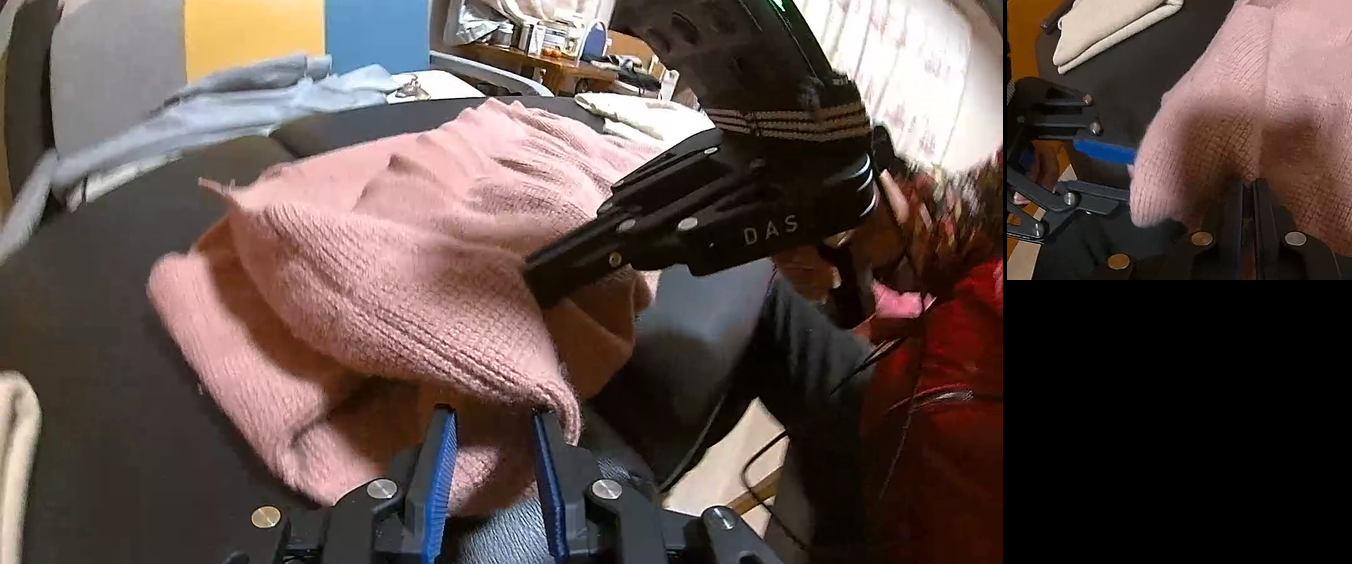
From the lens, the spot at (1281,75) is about 154mm away.
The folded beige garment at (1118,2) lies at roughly 364mm from the camera.
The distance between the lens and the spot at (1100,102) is 310mm.
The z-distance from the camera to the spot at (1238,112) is 138mm.
